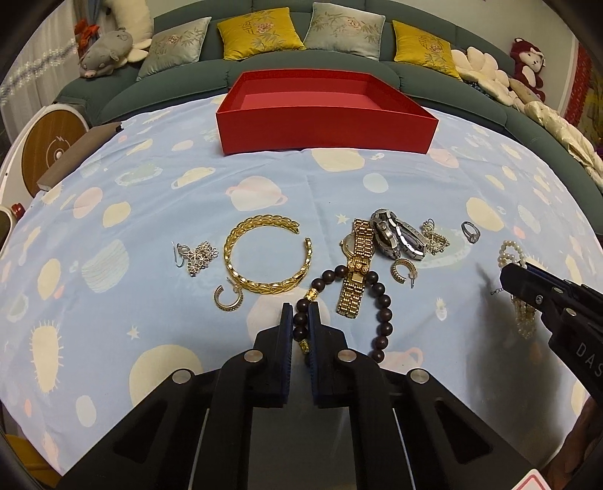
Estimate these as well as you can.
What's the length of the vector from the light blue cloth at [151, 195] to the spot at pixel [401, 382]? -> 9.4 inches.
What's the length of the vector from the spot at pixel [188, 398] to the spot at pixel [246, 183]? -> 6.8 inches.
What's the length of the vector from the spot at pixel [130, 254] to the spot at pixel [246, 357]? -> 5.5 inches.
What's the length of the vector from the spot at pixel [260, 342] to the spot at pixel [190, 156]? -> 8.9 inches.
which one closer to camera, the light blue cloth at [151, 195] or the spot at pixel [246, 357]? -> The spot at pixel [246, 357].
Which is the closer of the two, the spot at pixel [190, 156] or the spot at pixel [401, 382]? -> The spot at pixel [401, 382].
